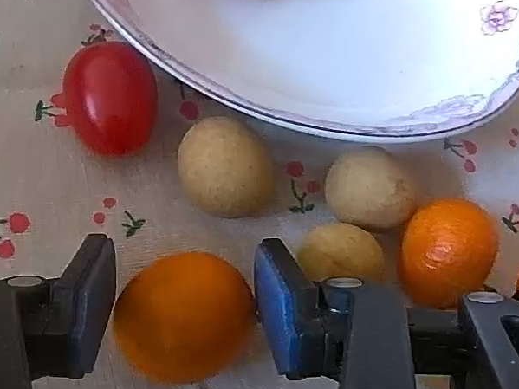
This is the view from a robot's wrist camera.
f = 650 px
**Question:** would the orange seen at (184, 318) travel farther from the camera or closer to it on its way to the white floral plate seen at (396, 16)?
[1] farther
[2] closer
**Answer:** 1

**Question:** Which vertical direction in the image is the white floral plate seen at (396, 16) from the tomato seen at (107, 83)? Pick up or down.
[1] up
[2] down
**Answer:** 1

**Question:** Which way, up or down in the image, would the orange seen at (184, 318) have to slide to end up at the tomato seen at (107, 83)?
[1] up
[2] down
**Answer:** 1

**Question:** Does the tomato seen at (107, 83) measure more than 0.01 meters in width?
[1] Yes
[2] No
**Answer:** 1

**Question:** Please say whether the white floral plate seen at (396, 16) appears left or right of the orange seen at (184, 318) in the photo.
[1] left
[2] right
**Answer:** 2

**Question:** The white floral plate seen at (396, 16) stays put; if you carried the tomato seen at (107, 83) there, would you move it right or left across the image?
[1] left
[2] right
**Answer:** 2

